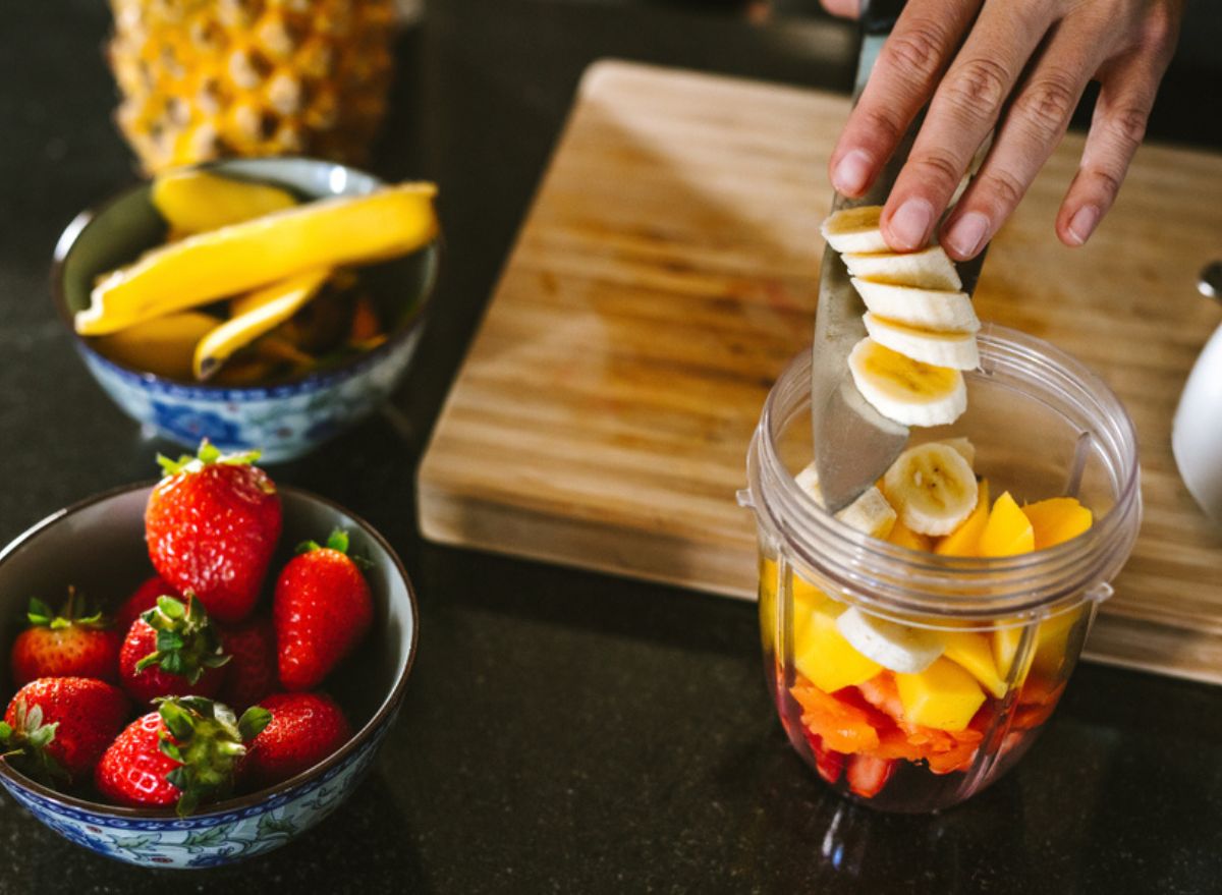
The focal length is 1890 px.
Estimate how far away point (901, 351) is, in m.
0.510
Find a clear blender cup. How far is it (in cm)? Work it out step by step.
Pixel: (942, 593)
Opposite edges: (825, 777), (1074, 362)
Span in the image = √((1074 - 825)² + (777 - 362)²) = 484 px
Real span ≈ 13.2 cm
Distance from the camera = focal length × real span / span in the image = 1890 × 13.2 / 484 = 51.5 cm
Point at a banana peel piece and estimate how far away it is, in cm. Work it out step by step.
Pixel: (263, 255)
Opposite edges: (77, 314), (432, 206)
Span in the image = √((432 - 77)² + (314 - 206)²) = 371 px
Real span ≈ 12.2 cm
Distance from the camera = focal length × real span / span in the image = 1890 × 12.2 / 371 = 62.2 cm
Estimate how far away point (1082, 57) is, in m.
0.552
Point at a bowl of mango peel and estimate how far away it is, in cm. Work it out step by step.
Pixel: (250, 297)
Opposite edges: (62, 316), (433, 279)
Span in the image = √((433 - 62)² + (316 - 279)²) = 373 px
Real span ≈ 12.3 cm
Distance from the camera = focal length × real span / span in the image = 1890 × 12.3 / 373 = 62.3 cm
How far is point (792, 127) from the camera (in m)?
0.769
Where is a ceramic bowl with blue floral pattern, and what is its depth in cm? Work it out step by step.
Pixel: (242, 407)
Opposite edges: (51, 275), (403, 371)
Span in the image = √((403 - 51)² + (371 - 275)²) = 365 px
Real span ≈ 11.7 cm
Distance from the camera = focal length × real span / span in the image = 1890 × 11.7 / 365 = 60.6 cm
